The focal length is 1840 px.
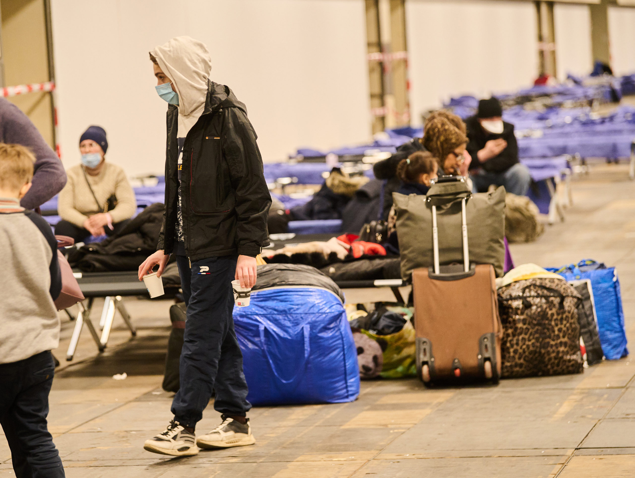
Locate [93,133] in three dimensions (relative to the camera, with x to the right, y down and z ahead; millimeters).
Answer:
(-1555, -730, 12817)

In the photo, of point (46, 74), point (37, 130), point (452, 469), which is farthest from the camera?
point (46, 74)

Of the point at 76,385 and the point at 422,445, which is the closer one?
the point at 422,445

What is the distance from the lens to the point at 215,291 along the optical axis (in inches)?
285

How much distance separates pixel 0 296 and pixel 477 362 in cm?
403

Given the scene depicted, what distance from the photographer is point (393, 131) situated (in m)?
31.9

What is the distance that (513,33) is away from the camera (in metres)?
71.1

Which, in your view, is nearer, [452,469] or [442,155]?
[452,469]

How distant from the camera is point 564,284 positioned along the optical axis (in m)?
9.56

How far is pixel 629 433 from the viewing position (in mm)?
7316

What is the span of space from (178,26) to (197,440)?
2301 cm

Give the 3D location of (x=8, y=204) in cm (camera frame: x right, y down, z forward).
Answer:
(-93, -10, 556)

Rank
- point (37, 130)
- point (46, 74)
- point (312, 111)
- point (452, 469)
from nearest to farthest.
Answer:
point (452, 469)
point (37, 130)
point (46, 74)
point (312, 111)

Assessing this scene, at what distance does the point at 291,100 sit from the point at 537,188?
1731 centimetres

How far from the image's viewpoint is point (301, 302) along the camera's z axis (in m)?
9.09

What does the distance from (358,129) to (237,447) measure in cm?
3794

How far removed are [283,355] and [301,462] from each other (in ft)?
5.88

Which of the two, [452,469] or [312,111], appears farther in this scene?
[312,111]

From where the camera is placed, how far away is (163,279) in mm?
10211

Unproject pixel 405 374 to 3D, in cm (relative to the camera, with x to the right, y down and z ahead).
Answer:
(48, 74, 1003)

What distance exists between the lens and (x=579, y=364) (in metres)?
9.38

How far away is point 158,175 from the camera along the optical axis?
2744 centimetres

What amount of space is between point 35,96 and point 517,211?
8346mm
